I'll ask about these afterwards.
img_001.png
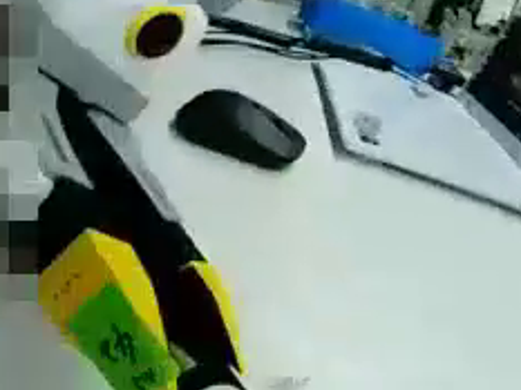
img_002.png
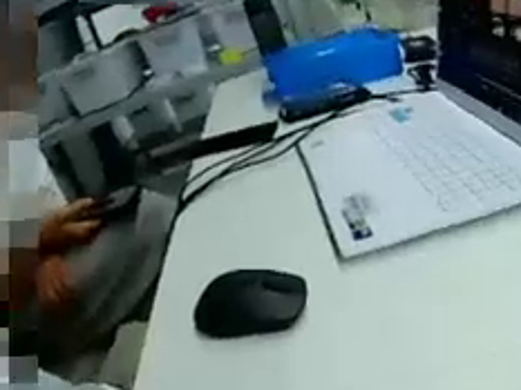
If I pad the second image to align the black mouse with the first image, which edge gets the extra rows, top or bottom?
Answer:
bottom
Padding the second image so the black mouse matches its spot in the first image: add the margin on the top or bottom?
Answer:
bottom
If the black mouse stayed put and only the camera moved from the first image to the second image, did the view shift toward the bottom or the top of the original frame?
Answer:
the top
